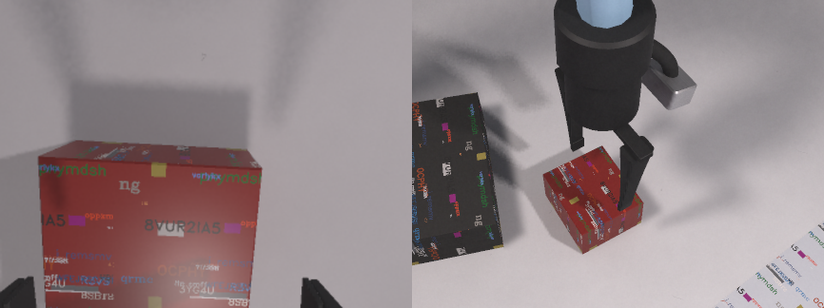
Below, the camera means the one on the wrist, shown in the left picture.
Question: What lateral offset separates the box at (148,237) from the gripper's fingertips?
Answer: Left by 1.1 cm.

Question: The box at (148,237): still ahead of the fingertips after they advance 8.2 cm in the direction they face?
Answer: No.

